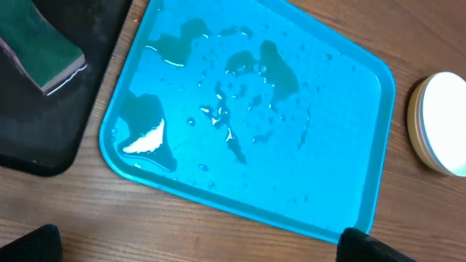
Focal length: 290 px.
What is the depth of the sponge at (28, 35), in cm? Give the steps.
Physical size ≈ 4.8 cm
Endpoints: (9, 54), (45, 20)
Size in pixels = √((45 − 9)² + (54 − 20)²) = 50 px
Distance = focal length × physical size / size in pixels = 290 × 4.8 / 50 = 27.8 cm
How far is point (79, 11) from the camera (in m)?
0.313
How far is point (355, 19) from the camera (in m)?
0.469
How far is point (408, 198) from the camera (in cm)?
48.0
